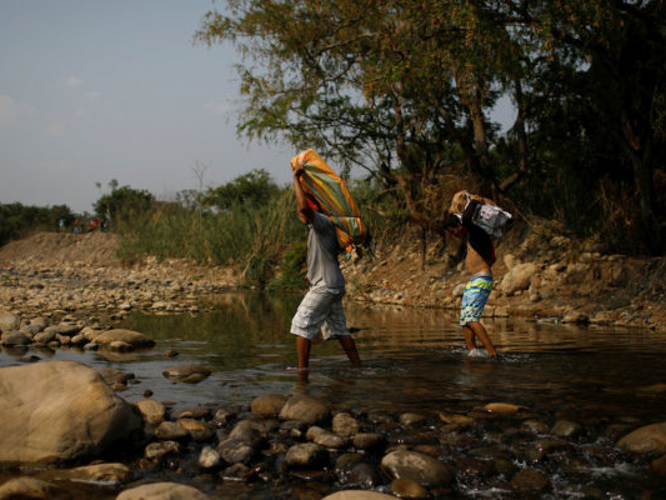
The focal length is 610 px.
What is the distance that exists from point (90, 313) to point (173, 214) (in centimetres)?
1651

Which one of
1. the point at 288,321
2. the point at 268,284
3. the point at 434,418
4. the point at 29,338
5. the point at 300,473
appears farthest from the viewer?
the point at 268,284

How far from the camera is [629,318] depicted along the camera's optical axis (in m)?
9.94

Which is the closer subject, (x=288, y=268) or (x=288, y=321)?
(x=288, y=321)

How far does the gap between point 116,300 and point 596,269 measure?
34.2ft

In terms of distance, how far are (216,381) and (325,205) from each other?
194cm

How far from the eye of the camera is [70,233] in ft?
129

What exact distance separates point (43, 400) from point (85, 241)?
33.2 m

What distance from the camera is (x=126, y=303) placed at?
13590 millimetres

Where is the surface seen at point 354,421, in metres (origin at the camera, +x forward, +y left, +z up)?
(4.10, -0.14, -1.15)

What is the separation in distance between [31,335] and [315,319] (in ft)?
14.9

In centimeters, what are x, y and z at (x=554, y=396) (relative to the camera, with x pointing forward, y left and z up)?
(491, -178, -118)

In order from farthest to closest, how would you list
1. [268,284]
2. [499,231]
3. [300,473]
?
[268,284] → [499,231] → [300,473]

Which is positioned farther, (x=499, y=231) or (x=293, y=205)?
(x=293, y=205)

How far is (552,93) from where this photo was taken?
1332cm

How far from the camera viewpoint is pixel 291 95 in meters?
15.5

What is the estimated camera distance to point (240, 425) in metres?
3.92

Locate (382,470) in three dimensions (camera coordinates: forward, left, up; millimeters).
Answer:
(3406, -279, -1230)

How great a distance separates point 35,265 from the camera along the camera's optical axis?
31345mm

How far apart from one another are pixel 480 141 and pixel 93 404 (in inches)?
475

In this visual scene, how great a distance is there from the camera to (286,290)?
62.2ft

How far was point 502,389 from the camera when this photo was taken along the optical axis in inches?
205

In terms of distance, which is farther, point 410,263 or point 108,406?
point 410,263
